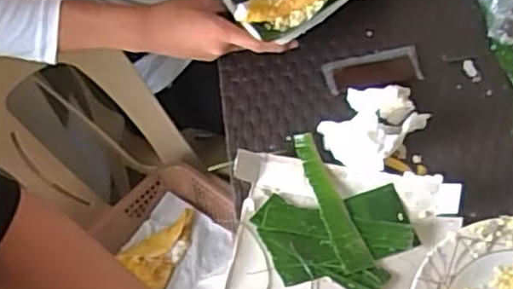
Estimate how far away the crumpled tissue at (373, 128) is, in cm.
72.2
